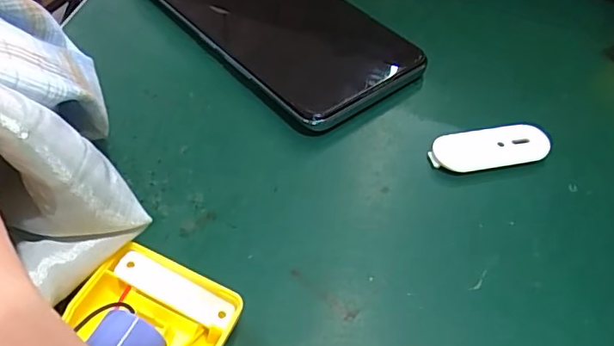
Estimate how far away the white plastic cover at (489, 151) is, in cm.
21.3
